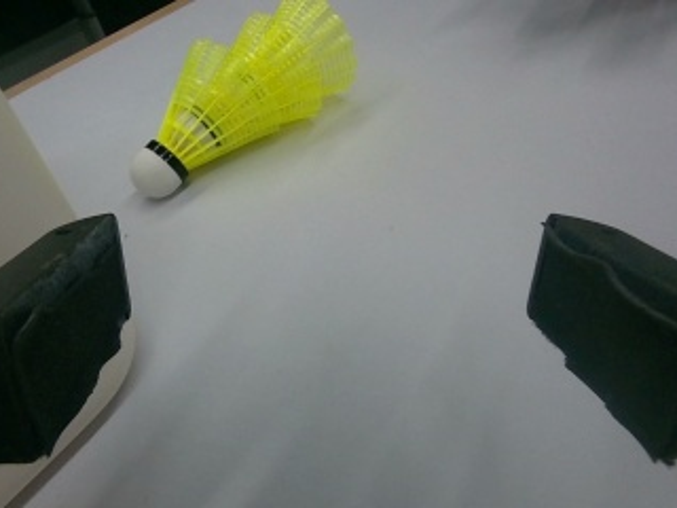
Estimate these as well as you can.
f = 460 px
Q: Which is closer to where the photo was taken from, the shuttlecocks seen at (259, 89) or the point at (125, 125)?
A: shuttlecocks seen at (259, 89)
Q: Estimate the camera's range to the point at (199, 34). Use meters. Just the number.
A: 0.434
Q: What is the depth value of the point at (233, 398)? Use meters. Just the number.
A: 0.152
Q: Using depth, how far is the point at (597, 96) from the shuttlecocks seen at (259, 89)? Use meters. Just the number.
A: 0.189
